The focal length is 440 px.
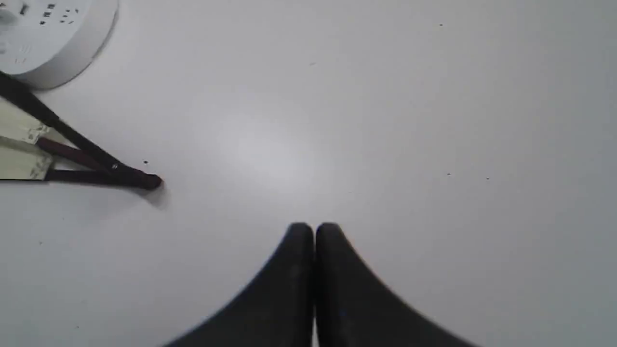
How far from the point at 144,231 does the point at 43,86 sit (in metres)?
0.23

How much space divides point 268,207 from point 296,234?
0.21 meters

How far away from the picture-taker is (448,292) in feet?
0.82

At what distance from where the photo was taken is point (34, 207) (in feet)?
1.36

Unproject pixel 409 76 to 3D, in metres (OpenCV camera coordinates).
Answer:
(0.065, -0.051, 0.302)

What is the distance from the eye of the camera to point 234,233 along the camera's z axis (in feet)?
1.04

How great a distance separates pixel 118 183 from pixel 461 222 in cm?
28.0

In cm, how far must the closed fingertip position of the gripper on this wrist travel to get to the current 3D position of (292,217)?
18.3

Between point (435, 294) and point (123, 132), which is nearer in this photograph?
point (435, 294)

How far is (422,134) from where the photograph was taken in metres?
0.29

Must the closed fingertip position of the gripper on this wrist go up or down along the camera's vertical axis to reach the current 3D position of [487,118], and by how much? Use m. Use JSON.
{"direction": "up", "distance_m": 0.049}

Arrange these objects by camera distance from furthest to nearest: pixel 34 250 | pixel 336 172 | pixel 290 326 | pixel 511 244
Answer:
pixel 34 250, pixel 336 172, pixel 511 244, pixel 290 326

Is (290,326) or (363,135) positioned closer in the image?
(290,326)

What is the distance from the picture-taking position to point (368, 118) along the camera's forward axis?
0.30 m

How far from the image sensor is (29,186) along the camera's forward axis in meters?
0.43

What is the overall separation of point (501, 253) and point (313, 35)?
20.8 centimetres

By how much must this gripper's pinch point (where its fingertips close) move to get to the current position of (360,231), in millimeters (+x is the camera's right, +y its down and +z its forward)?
(30, 23, 160)

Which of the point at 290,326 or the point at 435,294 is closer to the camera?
the point at 290,326

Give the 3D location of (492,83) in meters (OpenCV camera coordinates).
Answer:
(0.114, -0.043, 0.281)

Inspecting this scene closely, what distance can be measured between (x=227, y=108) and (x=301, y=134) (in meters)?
0.07

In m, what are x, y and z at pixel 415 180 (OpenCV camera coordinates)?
(0.064, 0.019, 0.279)

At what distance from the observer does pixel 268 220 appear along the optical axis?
309 mm

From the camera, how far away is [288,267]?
0.293ft

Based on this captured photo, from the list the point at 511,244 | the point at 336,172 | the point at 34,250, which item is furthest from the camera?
the point at 34,250

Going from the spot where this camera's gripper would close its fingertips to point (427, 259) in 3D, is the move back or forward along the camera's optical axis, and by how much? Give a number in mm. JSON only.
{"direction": "forward", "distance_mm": 138}

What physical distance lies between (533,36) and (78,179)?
1.266 feet

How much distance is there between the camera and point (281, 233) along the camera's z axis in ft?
0.99
